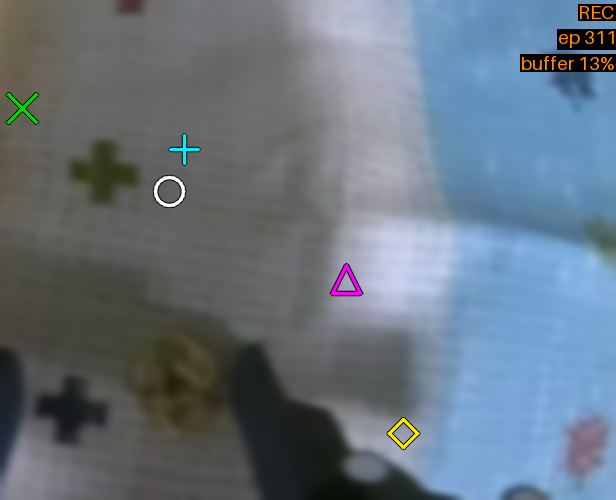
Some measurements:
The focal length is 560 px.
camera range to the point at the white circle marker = 4.9 in
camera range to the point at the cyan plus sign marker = 5.0 in
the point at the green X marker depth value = 4.7 in
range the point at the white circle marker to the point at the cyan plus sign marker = 0.4 in
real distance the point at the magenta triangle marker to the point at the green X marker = 3.4 in
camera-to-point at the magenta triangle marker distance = 5.1 in
